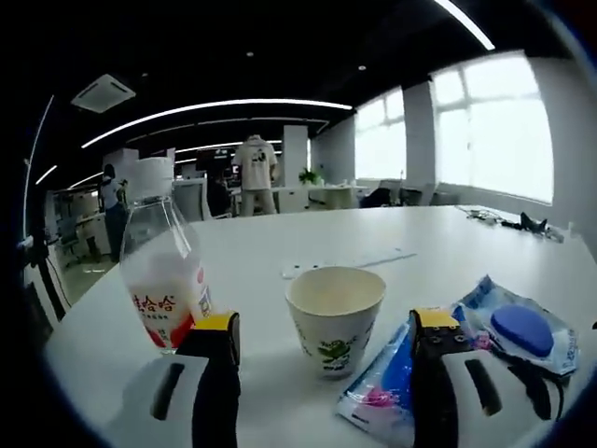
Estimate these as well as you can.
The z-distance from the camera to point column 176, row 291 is 3 in.
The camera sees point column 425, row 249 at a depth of 16 in.
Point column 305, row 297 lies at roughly 6 in from the camera.
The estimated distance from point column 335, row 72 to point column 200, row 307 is 152 in.
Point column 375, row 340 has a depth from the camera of 7 in.
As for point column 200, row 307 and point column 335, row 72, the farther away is point column 335, row 72.
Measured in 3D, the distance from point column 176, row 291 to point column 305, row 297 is 4 in.
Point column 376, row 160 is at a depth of 145 in.
